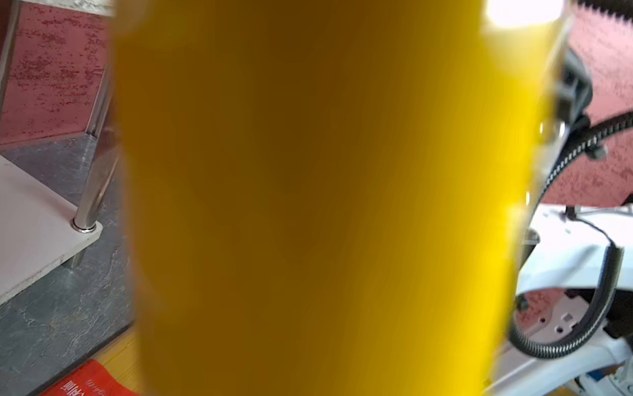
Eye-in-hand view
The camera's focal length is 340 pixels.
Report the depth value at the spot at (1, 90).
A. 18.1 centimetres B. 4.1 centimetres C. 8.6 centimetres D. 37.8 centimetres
D.
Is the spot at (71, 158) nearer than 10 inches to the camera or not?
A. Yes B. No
B.
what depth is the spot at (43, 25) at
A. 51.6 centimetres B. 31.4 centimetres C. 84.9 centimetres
A.
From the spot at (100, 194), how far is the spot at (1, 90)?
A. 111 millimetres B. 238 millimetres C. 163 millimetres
C.
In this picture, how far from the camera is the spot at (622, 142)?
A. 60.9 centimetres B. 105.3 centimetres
A.
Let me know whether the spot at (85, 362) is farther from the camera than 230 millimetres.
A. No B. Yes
B.
